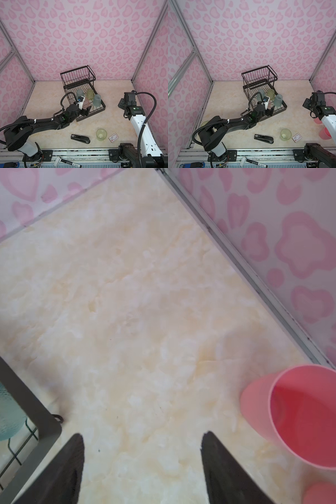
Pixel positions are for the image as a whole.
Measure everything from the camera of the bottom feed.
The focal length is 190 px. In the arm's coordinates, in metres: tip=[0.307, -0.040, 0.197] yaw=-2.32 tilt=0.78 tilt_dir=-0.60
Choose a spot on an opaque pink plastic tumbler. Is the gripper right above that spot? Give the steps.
Opaque pink plastic tumbler: at (309, 418)
Going straight down, the gripper lands at: (161, 416)
Error right in the image ≈ 0.170 m
Error up in the image ≈ 0.004 m
Image right, in the arm's axes = (cos(yaw), sin(yaw)) = (cos(-2.32), sin(-2.32)) = (-0.681, -0.732)
Image up, in the arm's axes = (-sin(yaw), cos(yaw)) = (0.732, -0.681)
Move = error right × image right + error up × image up = 0.170 × (-0.681, -0.732) + 0.004 × (0.732, -0.681) = (-0.113, -0.127) m
Target = tip + move = (0.307, -0.040) + (-0.113, -0.127) = (0.194, -0.167) m
Length of the move = √((-0.113)² + (-0.127)²) = 0.170 m
Lined up (within 0.02 m)? 0.170 ≥ 0.02, so no
